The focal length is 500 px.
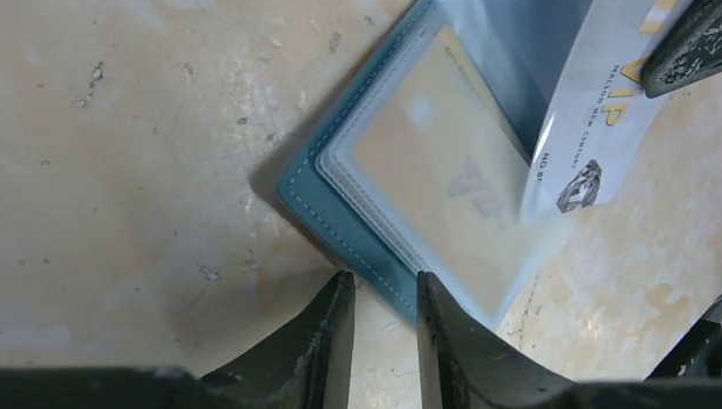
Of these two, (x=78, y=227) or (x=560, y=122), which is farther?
(x=560, y=122)

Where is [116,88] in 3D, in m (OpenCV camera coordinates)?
(-0.054, -0.026, 0.115)

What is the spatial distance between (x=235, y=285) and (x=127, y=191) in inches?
1.43

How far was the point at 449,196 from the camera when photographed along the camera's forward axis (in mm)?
157

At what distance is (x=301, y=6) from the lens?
0.135m

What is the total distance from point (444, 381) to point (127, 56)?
0.097 metres

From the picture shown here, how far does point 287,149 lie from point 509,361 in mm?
83

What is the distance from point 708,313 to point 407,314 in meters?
0.252

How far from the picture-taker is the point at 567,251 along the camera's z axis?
0.699ft

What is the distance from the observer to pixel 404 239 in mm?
150

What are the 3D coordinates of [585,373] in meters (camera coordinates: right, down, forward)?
(0.108, 0.082, 0.234)

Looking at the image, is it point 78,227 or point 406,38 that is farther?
point 406,38

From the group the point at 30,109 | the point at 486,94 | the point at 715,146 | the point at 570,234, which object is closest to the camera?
the point at 30,109

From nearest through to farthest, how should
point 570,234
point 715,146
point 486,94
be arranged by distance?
point 486,94
point 570,234
point 715,146

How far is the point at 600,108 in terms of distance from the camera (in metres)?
0.168

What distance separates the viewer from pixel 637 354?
259mm

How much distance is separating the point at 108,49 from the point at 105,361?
72 mm

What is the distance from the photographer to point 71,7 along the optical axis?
0.109 meters

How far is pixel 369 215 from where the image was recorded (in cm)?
14.4

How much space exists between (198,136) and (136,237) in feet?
0.093

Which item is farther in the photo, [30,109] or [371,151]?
[371,151]

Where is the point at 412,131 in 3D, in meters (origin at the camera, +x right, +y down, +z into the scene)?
(0.015, -0.021, 0.148)

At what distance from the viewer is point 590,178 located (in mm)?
190
